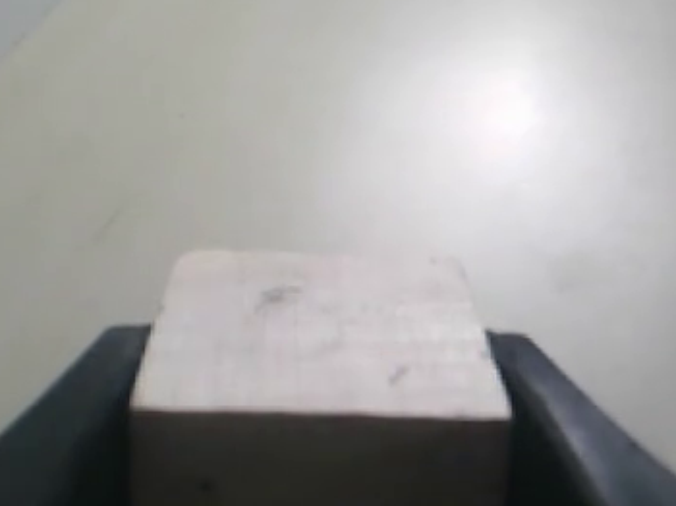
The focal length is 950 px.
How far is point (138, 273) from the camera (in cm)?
49.0
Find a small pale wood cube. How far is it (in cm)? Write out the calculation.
Pixel: (321, 416)
Edges: (132, 452), (507, 452)
Apparent span = 507 - 132 = 375 px
Real span: about 3.7 cm
Distance from the camera = focal length * real span / apparent span = 950 * 3.7 / 375 = 9.4 cm
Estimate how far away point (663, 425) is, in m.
0.422
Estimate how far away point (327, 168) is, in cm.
57.4
